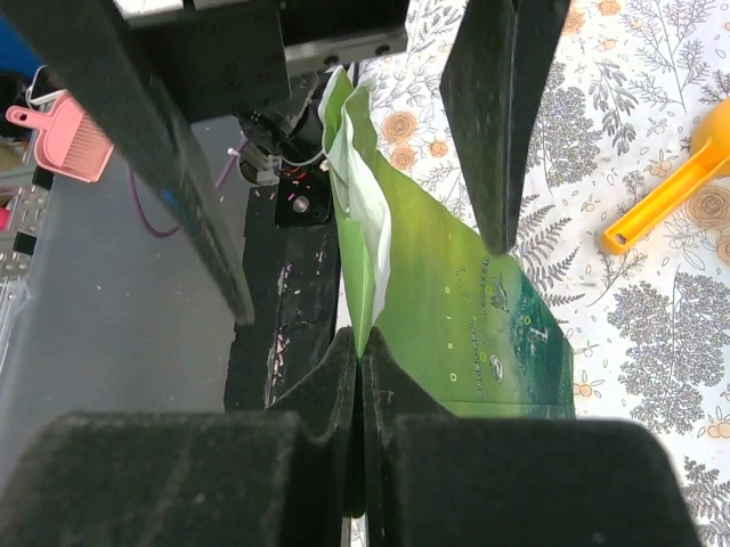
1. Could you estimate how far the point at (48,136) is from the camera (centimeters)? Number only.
67.6
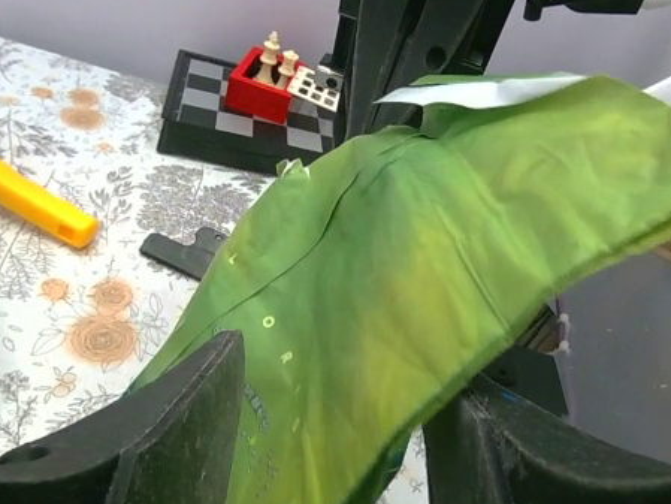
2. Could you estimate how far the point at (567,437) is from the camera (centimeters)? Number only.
8.0
